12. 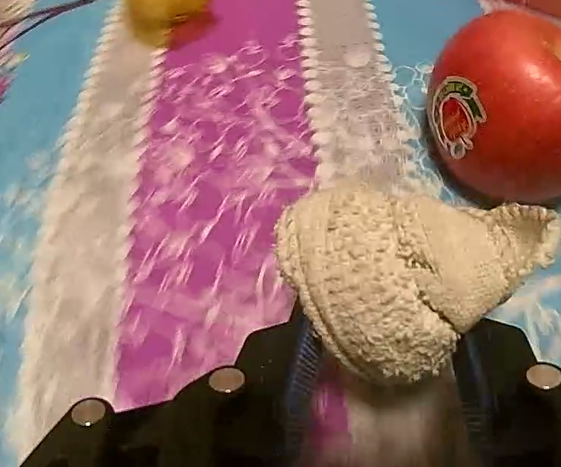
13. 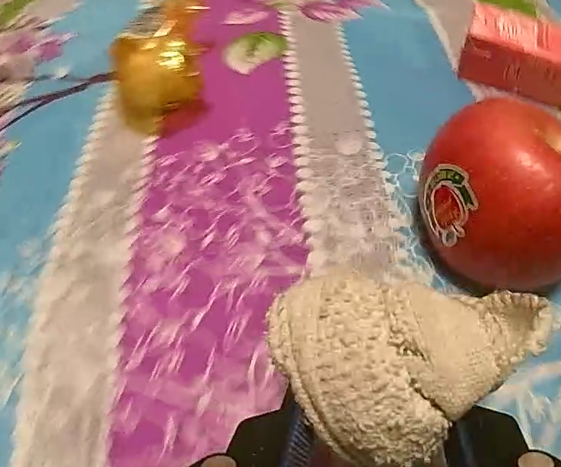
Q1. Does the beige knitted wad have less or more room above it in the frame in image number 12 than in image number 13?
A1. less

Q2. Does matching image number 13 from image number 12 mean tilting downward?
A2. no

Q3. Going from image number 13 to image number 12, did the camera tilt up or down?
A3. down

